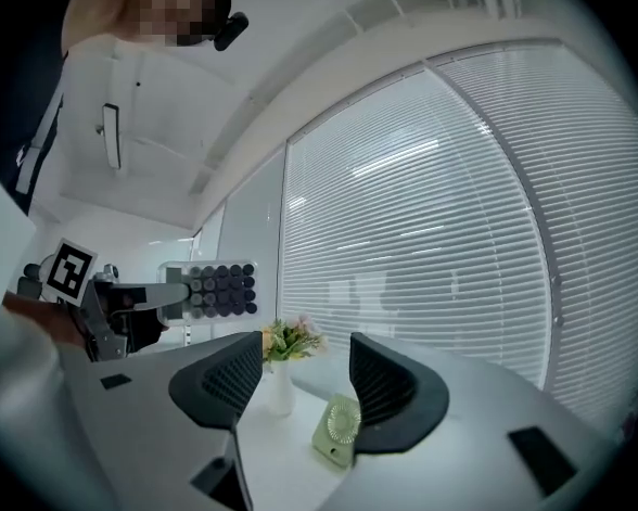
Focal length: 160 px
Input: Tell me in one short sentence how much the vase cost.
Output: I can't tell the vase's price from a photo.
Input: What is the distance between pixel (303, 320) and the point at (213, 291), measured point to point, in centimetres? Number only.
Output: 33.0
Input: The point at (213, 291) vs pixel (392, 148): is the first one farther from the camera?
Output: no
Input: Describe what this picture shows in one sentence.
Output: A wide-angle view past two black gripper fingers shows a white table with flowers in a white vase and a green object, beside large windows with blinds, while another gripper with a square marker holds a tray of dark round items.
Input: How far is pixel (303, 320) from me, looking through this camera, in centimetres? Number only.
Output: 48.6
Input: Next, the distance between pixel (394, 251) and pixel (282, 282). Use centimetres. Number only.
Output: 56.5
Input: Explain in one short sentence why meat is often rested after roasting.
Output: Resting lets the juices settle back through the meat so fewer run out when it's cut.
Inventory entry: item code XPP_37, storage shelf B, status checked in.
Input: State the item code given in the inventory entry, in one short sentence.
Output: The item code is XPP_37.
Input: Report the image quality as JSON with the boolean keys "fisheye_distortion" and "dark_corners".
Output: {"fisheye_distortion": true, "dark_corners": true}
